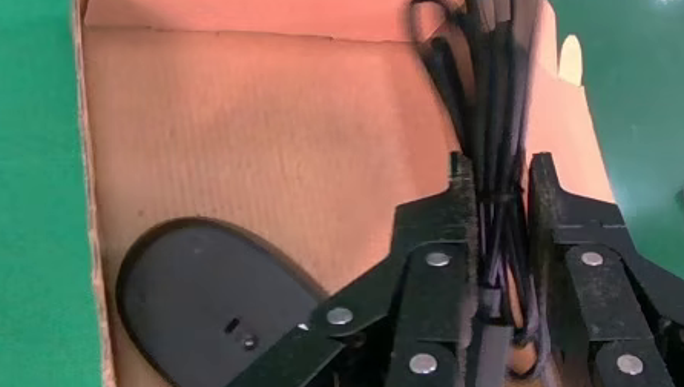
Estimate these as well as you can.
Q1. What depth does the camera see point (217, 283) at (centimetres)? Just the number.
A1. 28.6

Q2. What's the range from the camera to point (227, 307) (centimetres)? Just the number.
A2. 28.4

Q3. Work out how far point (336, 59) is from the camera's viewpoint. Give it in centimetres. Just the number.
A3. 35.3

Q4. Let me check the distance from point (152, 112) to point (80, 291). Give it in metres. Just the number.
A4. 0.080

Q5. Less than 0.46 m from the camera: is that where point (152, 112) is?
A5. Yes.

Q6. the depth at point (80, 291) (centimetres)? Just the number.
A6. 27.6

